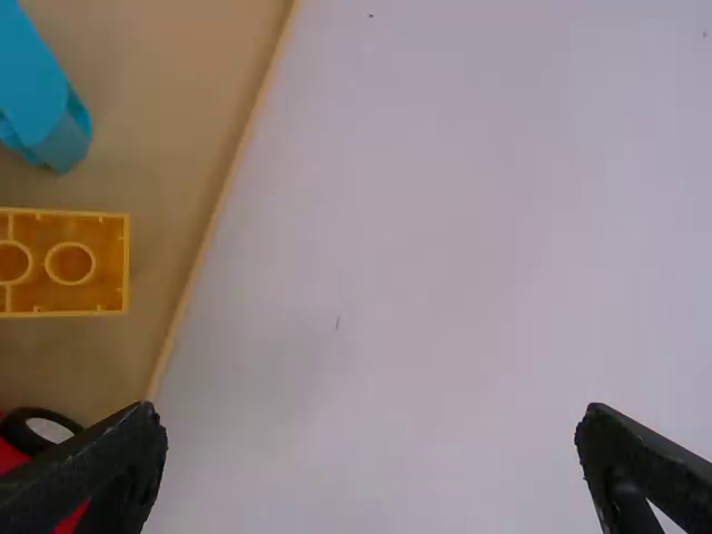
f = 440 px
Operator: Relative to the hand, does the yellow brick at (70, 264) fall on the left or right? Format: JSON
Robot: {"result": "left"}
